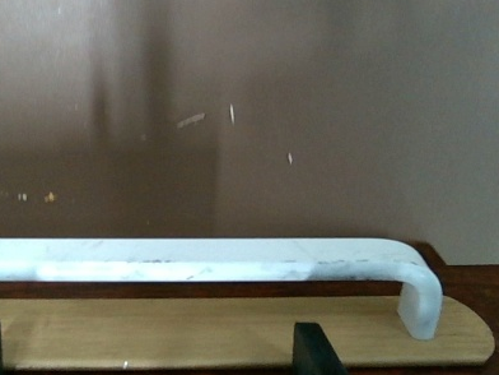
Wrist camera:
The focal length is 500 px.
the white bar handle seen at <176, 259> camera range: 18.0 cm.
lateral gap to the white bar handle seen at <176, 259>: Right: 1.0 cm.
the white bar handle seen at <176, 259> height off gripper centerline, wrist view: Up: 2.0 cm.
